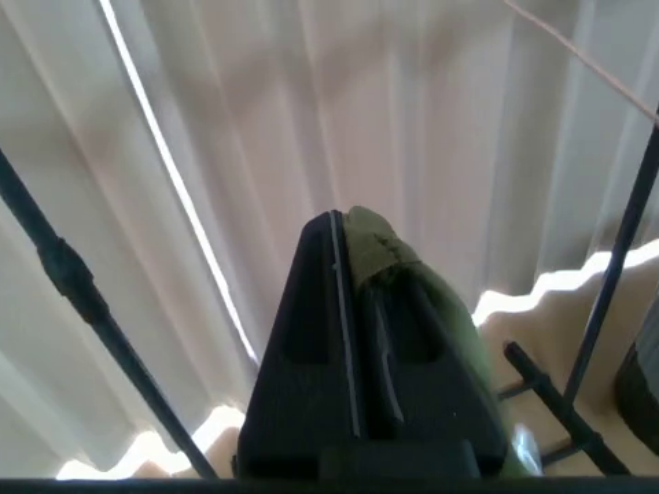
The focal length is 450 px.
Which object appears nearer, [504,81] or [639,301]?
[504,81]

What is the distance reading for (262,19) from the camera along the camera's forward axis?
60.8cm

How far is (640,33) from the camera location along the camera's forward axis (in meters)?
0.864

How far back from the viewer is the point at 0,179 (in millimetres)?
323

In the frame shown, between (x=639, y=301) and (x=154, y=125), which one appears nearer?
(x=154, y=125)

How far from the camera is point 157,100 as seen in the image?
609 mm

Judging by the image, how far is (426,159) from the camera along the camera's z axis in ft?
2.810

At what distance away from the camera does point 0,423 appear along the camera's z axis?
0.892 metres

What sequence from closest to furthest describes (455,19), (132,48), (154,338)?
(132,48)
(455,19)
(154,338)

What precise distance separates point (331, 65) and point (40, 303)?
64.5 cm

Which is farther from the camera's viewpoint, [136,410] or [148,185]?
[136,410]

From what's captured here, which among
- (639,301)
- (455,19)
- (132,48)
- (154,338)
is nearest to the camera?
(132,48)

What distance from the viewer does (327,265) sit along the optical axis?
11.2 cm

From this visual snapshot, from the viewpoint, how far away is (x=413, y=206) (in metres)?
0.903

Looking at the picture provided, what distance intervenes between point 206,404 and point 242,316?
0.322m

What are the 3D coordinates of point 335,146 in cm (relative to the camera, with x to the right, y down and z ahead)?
(1.0, -17.7, 77.4)

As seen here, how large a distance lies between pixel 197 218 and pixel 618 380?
990mm

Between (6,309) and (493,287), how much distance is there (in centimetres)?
107.1

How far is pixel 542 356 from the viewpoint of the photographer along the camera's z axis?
1140 millimetres

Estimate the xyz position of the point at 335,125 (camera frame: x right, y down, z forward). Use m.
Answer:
(0.010, -0.206, 0.750)

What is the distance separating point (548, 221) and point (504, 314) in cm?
29.9

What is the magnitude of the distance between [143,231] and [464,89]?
0.614 metres

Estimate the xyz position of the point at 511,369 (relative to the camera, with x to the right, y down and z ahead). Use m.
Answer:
(0.453, 0.306, 1.126)
